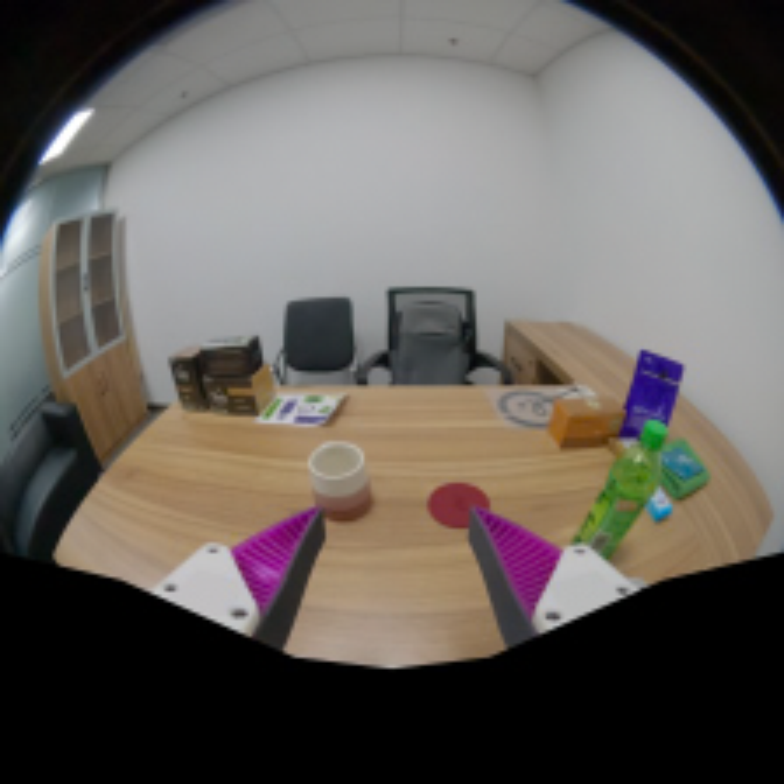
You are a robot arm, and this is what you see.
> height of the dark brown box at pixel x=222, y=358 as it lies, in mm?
The dark brown box at pixel x=222, y=358 stands 169 mm high.
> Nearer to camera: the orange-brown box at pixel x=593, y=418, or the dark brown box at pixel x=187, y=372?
From the camera's viewpoint, the closer of the orange-brown box at pixel x=593, y=418 and the dark brown box at pixel x=187, y=372 is the orange-brown box.
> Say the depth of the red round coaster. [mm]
From the viewpoint of this photo, the red round coaster is 402 mm away.
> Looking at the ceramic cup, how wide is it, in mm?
The real-world width of the ceramic cup is close to 71 mm.
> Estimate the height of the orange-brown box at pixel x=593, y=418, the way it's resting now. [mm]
The orange-brown box at pixel x=593, y=418 stands 78 mm high.
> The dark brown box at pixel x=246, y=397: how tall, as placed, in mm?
The dark brown box at pixel x=246, y=397 rises 94 mm from the table.
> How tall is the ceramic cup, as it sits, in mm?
The ceramic cup stands 79 mm high.
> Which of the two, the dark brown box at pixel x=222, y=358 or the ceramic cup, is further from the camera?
Of the dark brown box at pixel x=222, y=358 and the ceramic cup, the one farther from the camera is the dark brown box.
